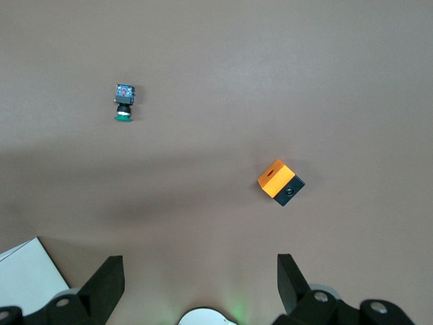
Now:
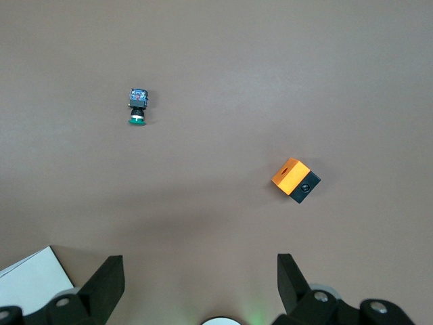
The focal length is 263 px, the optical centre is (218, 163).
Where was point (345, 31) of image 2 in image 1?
[340, 31]
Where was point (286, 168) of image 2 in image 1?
[272, 171]
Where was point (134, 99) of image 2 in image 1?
[120, 95]
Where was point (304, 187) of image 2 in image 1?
[288, 190]
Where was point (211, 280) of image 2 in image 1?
[195, 274]
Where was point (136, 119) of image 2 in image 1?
[122, 116]
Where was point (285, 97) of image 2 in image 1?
[275, 98]
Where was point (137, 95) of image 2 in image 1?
[123, 91]
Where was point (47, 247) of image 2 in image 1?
[35, 238]
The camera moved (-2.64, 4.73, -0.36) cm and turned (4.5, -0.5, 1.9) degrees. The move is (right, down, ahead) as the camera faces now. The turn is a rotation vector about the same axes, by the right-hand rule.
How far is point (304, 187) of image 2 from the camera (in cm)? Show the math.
Match in image 1: (288, 190)
Lens distortion: small
Corrected for the turn = (288, 190) rotated by (-4.5, 0.5, -1.9) degrees = (292, 209)
Shift in y = 209 − 187 = 22 px
Pixels from centre = 209 − 163 = 46 px
Depth = (focal length × move down − pixels from centre × move ahead) / shift = (263 × 4.73 − 46 × (-0.36)) / 22 = (1243.99 − (-16.56)) / 22 = 1260.55 / 22 = 57.3 cm
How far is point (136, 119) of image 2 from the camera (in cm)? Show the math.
Match in image 1: (122, 116)
Lens distortion: small
Corrected for the turn = (122, 116) rotated by (-4.5, 0.5, -1.9) degrees = (124, 140)
Shift in y = 140 − 119 = 21 px
Pixels from centre = 140 − 163 = -23 px
Depth = (focal length × move down − pixels from centre × move ahead) / shift = (263 × 4.73 − (-23) × (-0.36)) / 21 = (1243.99 − 8.28) / 21 = 1235.71 / 21 = 58.8 cm
